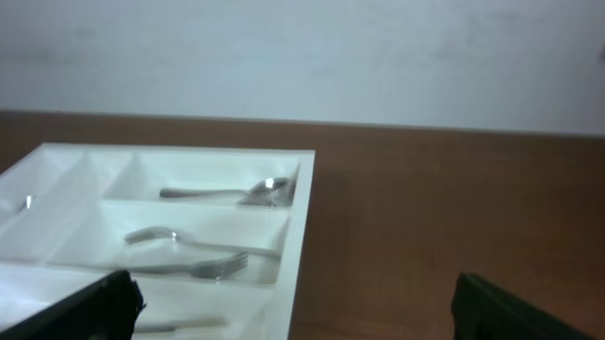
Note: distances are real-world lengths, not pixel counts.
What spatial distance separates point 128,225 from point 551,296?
48.2 centimetres

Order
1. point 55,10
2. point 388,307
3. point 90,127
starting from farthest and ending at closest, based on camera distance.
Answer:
1. point 90,127
2. point 55,10
3. point 388,307

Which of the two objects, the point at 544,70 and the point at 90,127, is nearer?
the point at 544,70

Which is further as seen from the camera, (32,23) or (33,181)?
(32,23)

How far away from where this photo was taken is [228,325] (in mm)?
330

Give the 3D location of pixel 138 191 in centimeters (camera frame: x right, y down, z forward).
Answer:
(-23.9, 3.2, 47.3)

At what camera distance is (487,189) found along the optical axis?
1.589 ft

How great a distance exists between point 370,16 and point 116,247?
1.663 ft

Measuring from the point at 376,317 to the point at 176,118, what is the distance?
59.1 cm

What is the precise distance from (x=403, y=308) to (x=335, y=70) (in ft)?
1.349

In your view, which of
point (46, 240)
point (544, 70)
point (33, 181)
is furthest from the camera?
point (544, 70)

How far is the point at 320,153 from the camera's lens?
1.991ft

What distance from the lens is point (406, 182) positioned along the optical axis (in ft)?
1.686

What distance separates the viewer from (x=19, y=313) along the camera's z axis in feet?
1.134

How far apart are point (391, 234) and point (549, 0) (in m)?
0.415

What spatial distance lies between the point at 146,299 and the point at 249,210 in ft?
0.460

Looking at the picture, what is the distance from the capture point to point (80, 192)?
0.450 m

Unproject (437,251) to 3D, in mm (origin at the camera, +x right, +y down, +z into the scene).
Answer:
(161, 98, 399)

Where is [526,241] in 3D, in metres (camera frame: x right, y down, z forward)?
(0.267, 0.086, 0.400)

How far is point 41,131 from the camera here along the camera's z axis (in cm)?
72.1

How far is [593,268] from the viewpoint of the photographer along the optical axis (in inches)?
14.31

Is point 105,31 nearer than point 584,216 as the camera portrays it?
No

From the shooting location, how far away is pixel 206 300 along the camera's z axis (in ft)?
1.042
